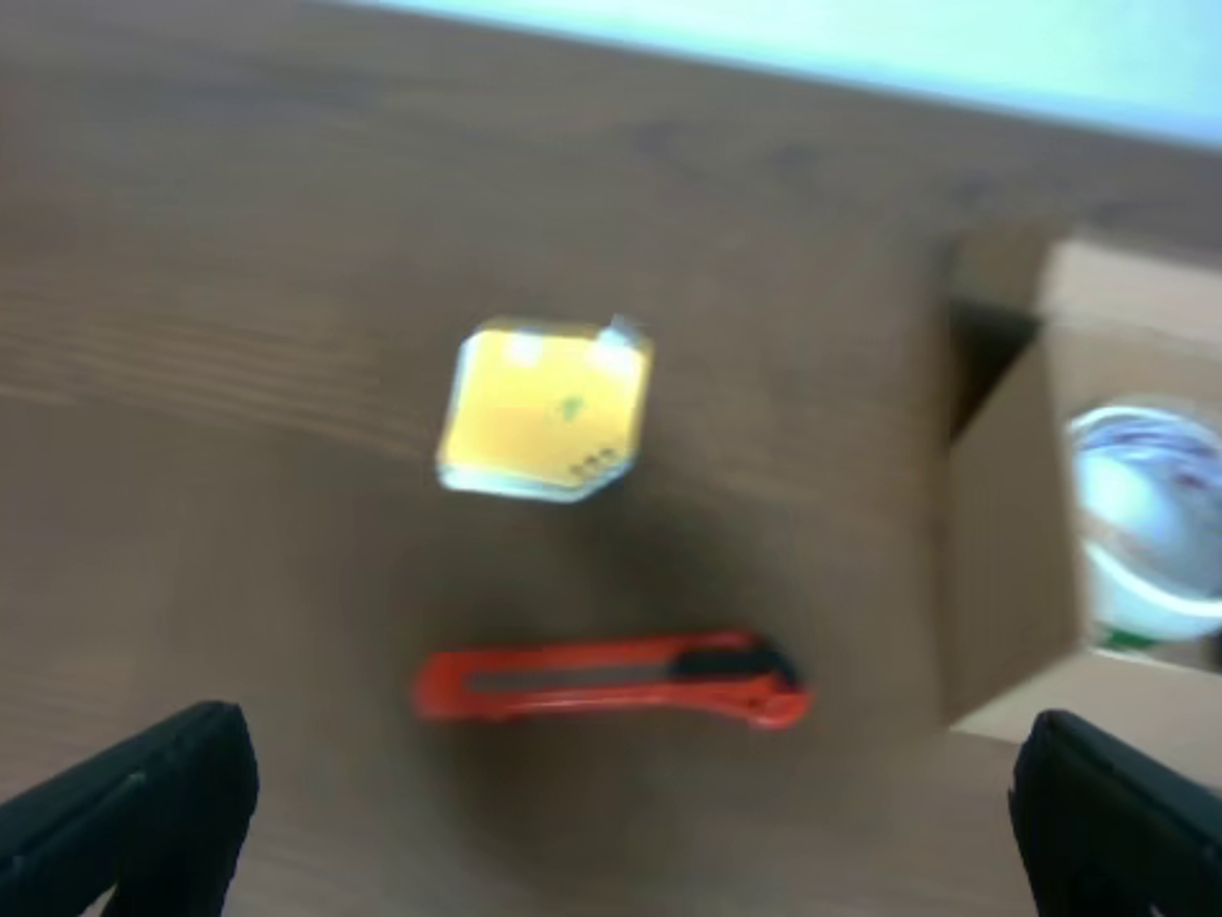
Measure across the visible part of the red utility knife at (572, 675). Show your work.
Physical size ≈ 14.3 cm
Edge pixels: (421, 671), (798, 681)
Size in the image = sqrt((798 - 421)^2 + (681 - 671)^2) = 377 px
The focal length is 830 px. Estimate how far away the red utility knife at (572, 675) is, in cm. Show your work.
Depth = focal length * physical size / size in the image = 830 * 14.3 / 377 = 31.5 cm
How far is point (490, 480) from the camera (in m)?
0.351
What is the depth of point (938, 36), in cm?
53.4
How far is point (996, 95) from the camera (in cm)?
56.1
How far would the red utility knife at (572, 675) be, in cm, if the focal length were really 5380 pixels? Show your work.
Depth = focal length * physical size / size in the image = 5380 * 14.3 / 377 = 204.1 cm
